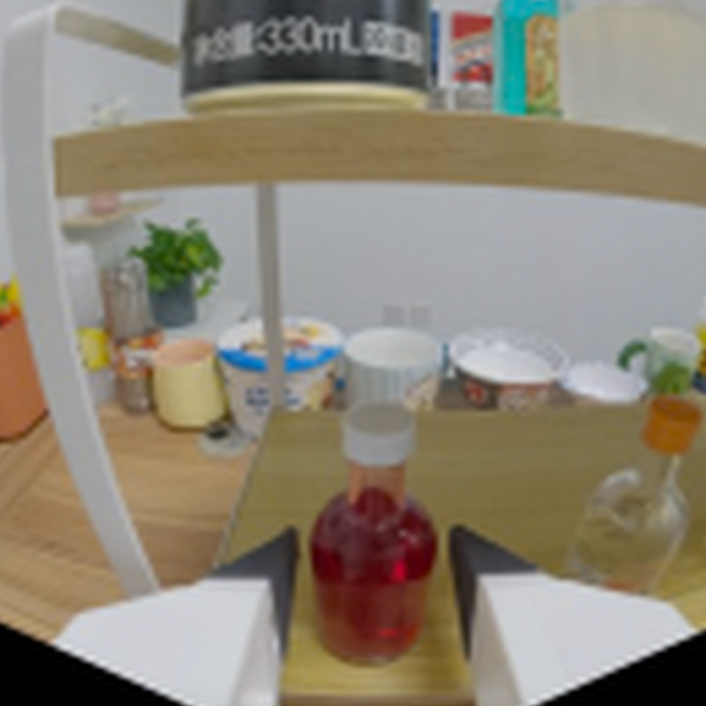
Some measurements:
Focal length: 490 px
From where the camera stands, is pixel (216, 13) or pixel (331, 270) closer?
pixel (216, 13)
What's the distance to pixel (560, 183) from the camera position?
6.4 centimeters
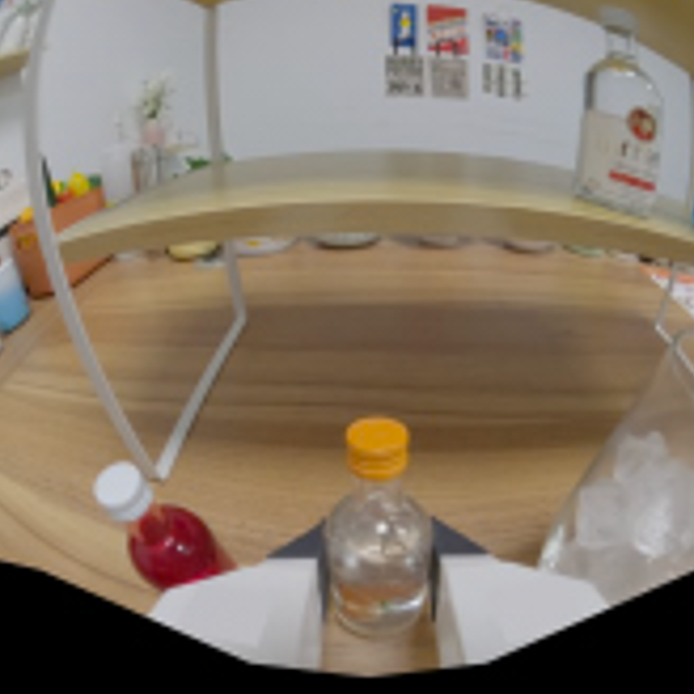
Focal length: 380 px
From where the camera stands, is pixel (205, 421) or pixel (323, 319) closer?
pixel (205, 421)
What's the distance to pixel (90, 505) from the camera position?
18.2 centimeters
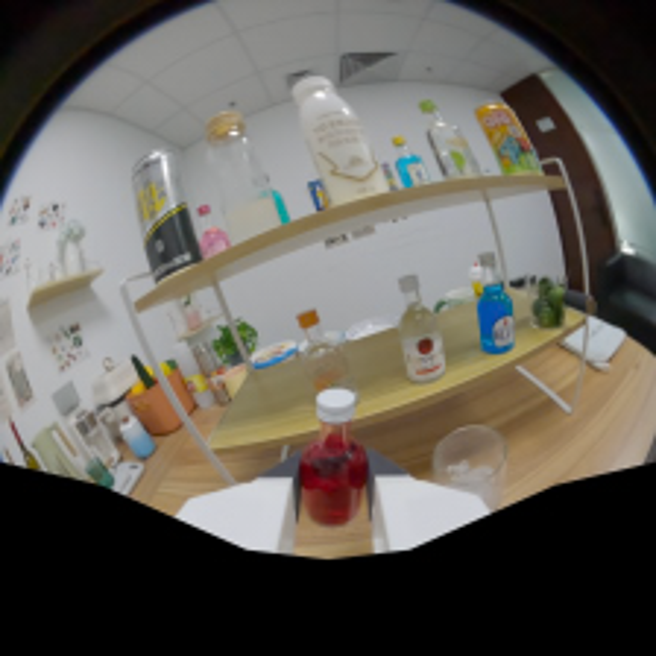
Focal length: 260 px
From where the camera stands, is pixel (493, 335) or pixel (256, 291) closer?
pixel (493, 335)
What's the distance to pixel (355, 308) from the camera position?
203.8 centimeters
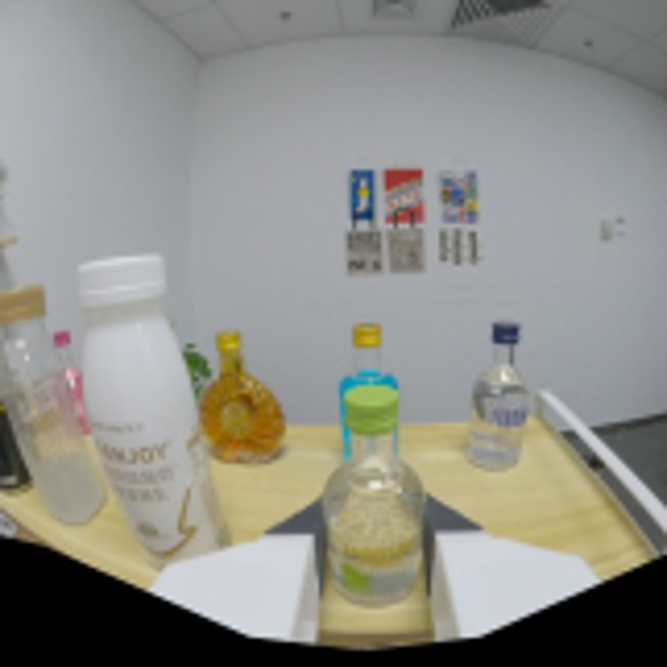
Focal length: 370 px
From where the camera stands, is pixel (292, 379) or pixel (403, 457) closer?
pixel (403, 457)
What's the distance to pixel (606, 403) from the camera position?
186.6 centimeters
